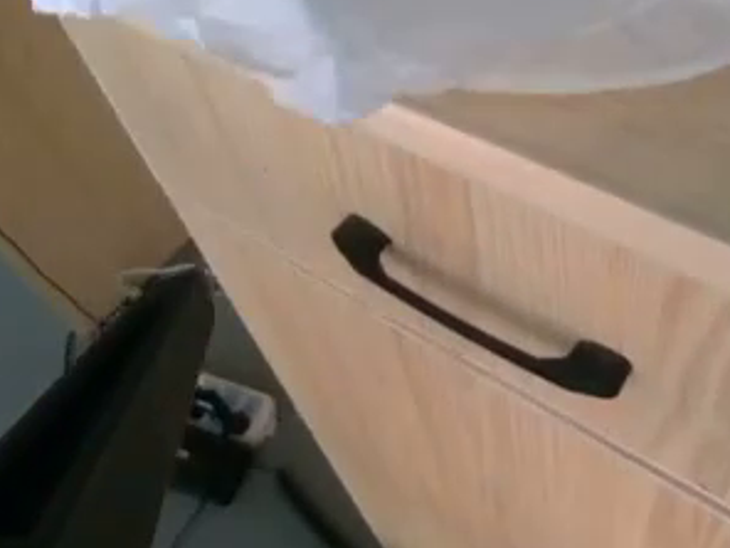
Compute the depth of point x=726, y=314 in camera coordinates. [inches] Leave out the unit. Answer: 8.8
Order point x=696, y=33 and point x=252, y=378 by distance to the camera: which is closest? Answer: point x=696, y=33
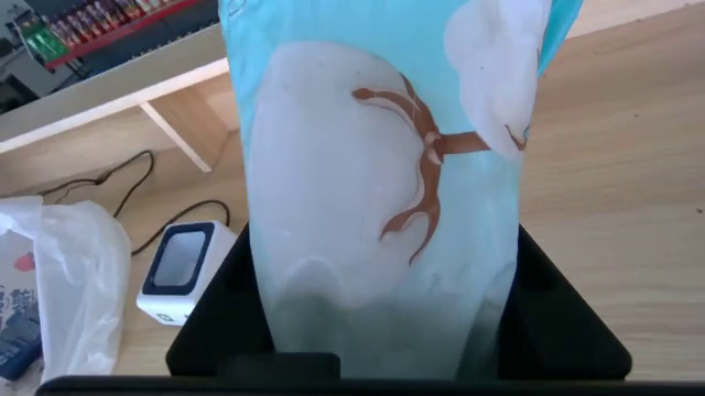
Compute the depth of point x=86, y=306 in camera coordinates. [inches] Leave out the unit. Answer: 16.6
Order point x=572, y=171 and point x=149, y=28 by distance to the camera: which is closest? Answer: point x=572, y=171
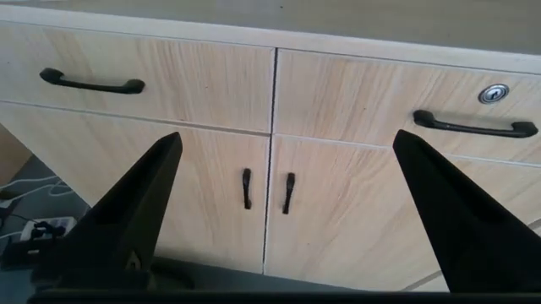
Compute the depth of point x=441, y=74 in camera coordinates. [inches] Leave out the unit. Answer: 11.0
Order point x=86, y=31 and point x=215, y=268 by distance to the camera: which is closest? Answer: point x=86, y=31
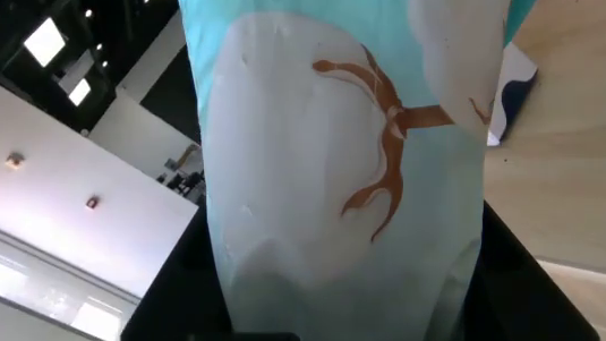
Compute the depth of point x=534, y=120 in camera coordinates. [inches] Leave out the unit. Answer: 15.3
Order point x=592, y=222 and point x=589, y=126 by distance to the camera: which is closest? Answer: point x=592, y=222
